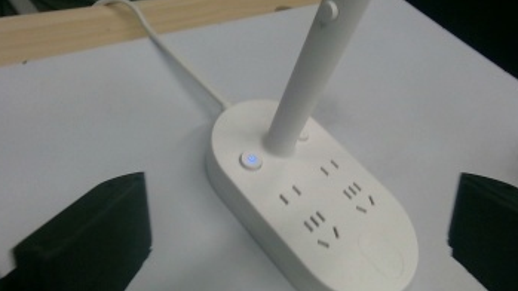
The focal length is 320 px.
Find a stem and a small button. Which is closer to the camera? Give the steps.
Stem: at (305, 74), depth: about 18.4 cm
Small button: at (250, 162), depth: about 22.4 cm
Depths: 18.4 < 22.4
Closer: stem
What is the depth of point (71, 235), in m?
0.060
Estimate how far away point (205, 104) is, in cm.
29.0
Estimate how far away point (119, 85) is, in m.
0.275
